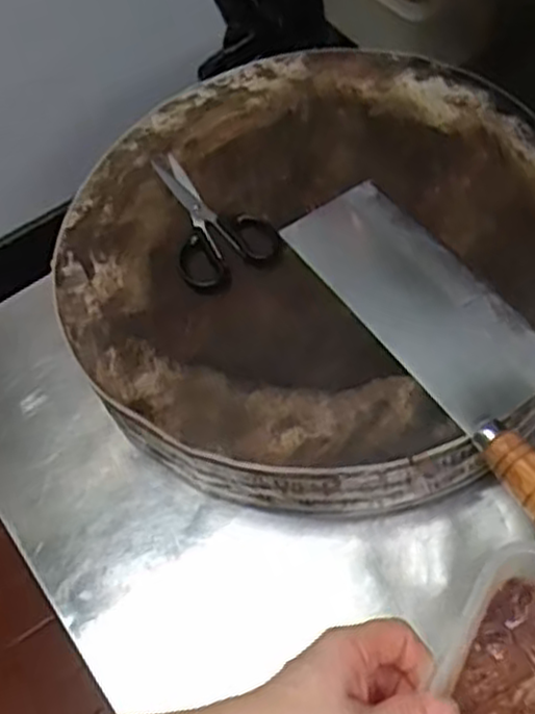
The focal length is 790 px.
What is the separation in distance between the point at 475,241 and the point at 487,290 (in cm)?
5.1

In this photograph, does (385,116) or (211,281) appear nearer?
(211,281)

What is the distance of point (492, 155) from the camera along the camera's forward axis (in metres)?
0.645

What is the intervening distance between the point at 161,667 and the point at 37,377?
26.1 cm

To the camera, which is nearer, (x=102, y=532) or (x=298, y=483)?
(x=298, y=483)

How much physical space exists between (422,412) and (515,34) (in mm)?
445

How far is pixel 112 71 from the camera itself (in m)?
0.907

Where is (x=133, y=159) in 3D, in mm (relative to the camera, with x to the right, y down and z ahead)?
(-114, -169, 689)

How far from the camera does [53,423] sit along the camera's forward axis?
0.662 meters

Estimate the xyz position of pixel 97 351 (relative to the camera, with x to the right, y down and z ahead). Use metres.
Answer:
(-0.122, -0.004, 0.584)

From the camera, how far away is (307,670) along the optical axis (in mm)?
404

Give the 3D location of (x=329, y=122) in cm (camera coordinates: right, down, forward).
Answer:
(5.4, -20.2, 67.9)

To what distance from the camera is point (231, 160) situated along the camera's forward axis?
26.28 inches

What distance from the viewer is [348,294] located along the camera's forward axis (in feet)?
1.914

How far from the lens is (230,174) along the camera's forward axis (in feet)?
2.151

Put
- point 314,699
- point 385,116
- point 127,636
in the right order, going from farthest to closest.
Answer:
point 385,116 > point 127,636 > point 314,699

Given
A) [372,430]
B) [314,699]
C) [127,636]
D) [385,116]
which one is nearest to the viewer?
[314,699]

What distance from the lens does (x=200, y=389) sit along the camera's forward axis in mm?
554

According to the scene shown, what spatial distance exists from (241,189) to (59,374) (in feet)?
0.705

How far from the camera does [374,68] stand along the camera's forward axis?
0.718 metres

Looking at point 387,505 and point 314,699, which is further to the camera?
point 387,505

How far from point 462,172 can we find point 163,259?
25.2 centimetres

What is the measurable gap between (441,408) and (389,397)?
0.118ft
